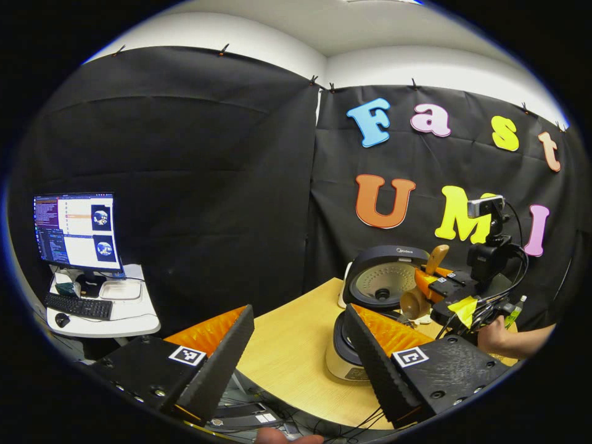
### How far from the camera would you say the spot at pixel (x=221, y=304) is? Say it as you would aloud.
Thirty-seven inches

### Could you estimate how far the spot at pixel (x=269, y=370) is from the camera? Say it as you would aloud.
Fourteen inches

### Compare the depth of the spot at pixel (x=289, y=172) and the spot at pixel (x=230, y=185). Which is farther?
The spot at pixel (x=289, y=172)

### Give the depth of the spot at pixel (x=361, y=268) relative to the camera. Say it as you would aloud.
Sixteen inches

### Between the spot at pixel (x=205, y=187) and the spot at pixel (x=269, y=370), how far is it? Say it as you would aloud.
Thirty-two inches

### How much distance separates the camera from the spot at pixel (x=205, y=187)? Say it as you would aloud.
Thirty-one inches

